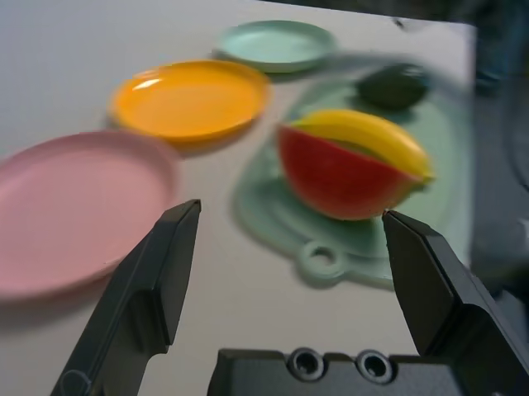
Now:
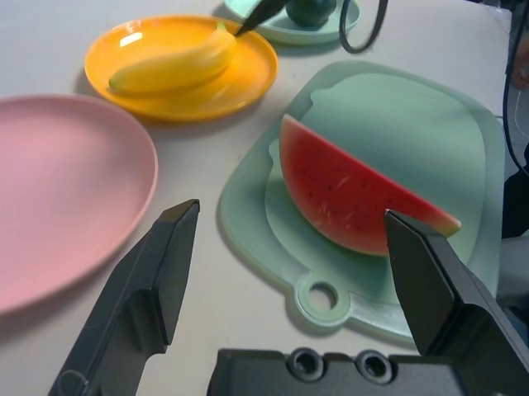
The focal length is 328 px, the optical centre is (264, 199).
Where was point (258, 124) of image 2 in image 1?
[256, 137]
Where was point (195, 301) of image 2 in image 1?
[218, 272]
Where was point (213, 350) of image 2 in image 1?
[237, 306]
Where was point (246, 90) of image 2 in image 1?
[244, 112]
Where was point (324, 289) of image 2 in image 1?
[324, 252]
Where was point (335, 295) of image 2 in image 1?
[334, 255]
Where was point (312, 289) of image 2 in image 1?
[313, 254]
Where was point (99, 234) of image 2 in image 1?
[135, 231]
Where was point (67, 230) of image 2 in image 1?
[109, 231]
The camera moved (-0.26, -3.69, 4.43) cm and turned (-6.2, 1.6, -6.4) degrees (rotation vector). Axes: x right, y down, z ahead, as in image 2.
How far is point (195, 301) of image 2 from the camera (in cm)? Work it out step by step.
Match in image 1: (218, 272)
Lens distortion: small
Corrected for the turn = (218, 272) rotated by (6.2, -1.6, 6.4) degrees = (204, 230)
Shift in y = 230 - 301 = -71 px
Pixels from centre = 230 - 199 = 31 px
Depth = (focal length * move down - pixels from centre * move ahead) / shift = (328 * (-3.69) - 31 * 4.43) / (-71) = (-1210.32 - 137.33) / (-71) = -1347.65 / (-71) = 19.0 cm
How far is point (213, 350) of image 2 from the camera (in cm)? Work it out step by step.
Match in image 1: (237, 306)
Lens distortion: small
Corrected for the turn = (237, 306) rotated by (6.2, -1.6, 6.4) degrees = (219, 264)
Shift in y = 264 - 350 = -86 px
Pixels from centre = 264 - 199 = 65 px
Depth = (focal length * move down - pixels from centre * move ahead) / shift = (328 * (-3.69) - 65 * 4.43) / (-86) = (-1210.32 - 287.95) / (-86) = -1498.27 / (-86) = 17.4 cm
